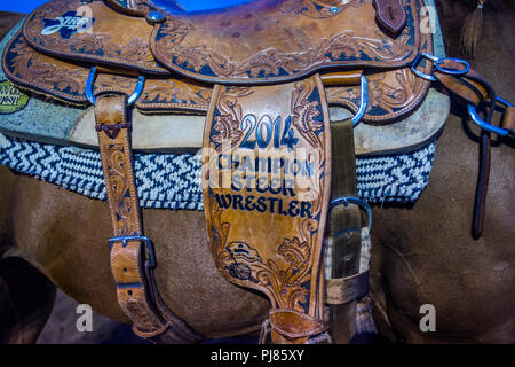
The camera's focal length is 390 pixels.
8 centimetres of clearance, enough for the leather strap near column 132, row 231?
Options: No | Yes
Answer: Yes
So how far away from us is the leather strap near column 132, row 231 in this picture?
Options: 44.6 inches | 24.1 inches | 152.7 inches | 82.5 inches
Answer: 24.1 inches
